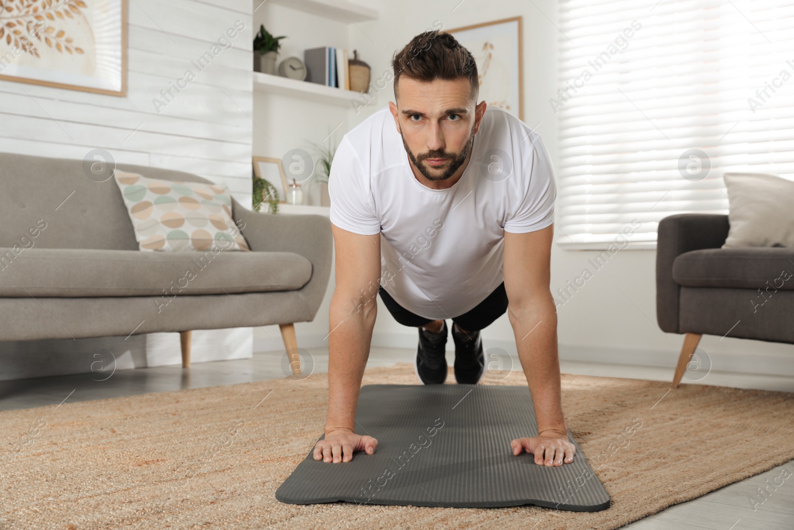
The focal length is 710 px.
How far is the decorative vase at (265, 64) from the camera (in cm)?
404.7
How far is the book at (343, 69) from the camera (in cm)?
444.9
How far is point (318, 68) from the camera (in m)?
4.387
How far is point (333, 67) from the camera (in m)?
4.402
